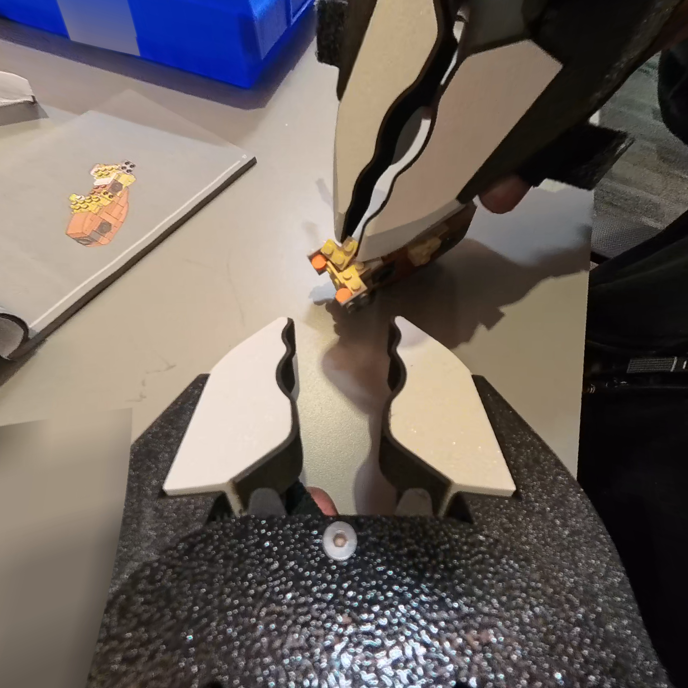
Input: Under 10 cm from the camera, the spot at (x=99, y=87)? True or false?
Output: False.
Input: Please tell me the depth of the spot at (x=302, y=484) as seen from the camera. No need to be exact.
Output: 14 cm.
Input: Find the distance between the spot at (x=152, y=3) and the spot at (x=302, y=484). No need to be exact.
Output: 35 cm.
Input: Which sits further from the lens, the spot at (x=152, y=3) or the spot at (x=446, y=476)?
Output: The spot at (x=152, y=3).
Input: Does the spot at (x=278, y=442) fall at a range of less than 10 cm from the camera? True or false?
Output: True.
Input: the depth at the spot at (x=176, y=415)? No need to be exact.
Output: 8 cm.
